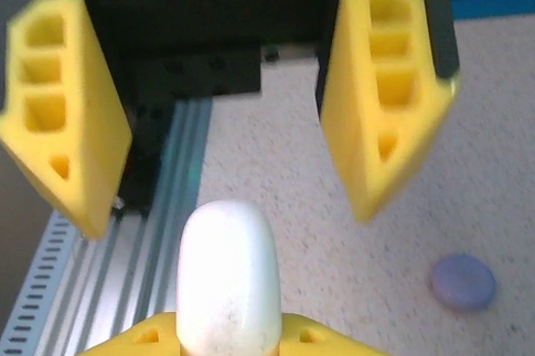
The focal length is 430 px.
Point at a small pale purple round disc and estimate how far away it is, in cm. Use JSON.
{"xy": [462, 281], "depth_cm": 35.4}
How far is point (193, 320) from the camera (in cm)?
7.6
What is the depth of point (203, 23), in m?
0.147
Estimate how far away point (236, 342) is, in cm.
7.4
